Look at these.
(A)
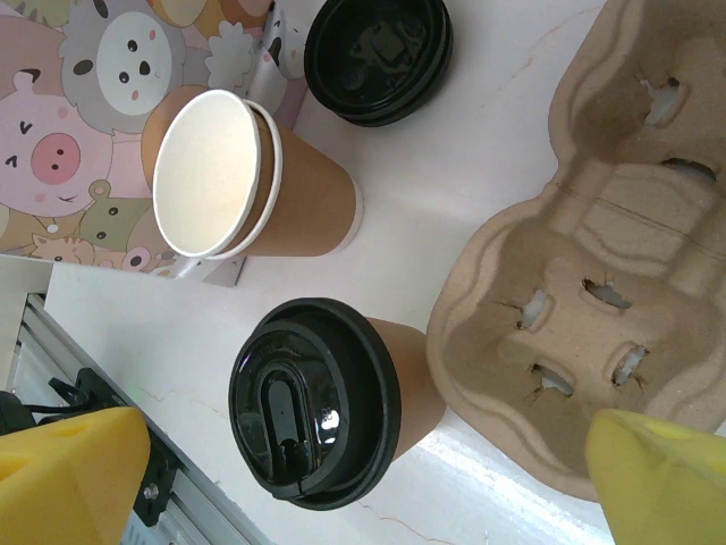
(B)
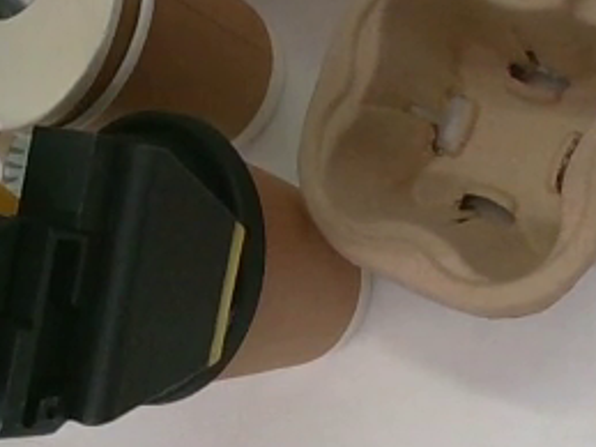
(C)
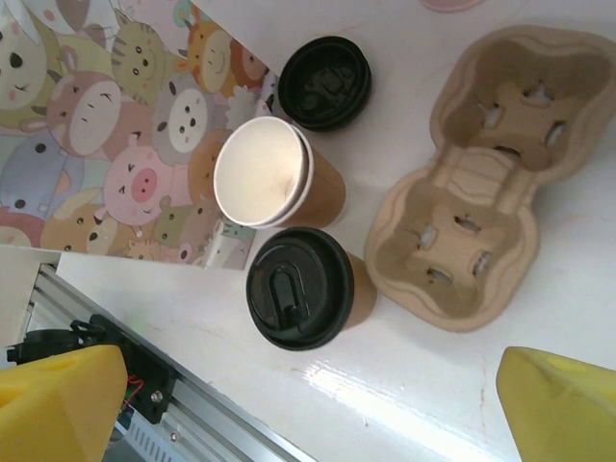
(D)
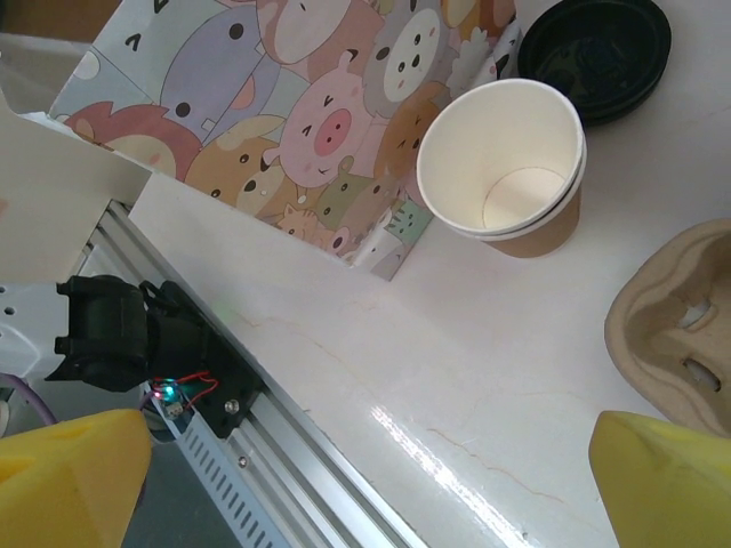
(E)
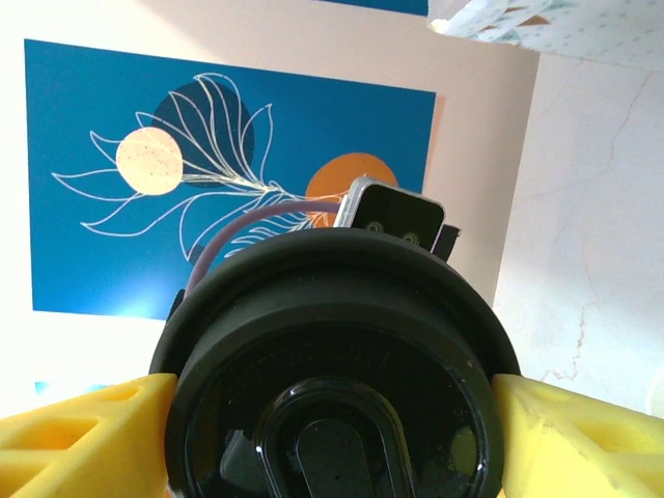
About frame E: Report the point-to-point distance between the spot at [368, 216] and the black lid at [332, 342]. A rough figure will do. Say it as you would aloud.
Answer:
twelve centimetres
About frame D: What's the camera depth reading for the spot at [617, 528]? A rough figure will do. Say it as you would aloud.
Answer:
nine centimetres
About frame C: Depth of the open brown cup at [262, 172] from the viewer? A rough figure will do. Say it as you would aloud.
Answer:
thirty-five centimetres
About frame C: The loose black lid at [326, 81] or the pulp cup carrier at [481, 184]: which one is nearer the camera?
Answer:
the pulp cup carrier
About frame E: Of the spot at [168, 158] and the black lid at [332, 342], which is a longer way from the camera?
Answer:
the spot at [168, 158]
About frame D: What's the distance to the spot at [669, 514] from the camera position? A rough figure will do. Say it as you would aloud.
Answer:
seven centimetres
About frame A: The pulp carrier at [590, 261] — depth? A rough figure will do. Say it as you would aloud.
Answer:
eighteen centimetres
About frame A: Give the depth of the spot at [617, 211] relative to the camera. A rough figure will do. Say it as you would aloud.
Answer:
seventeen centimetres
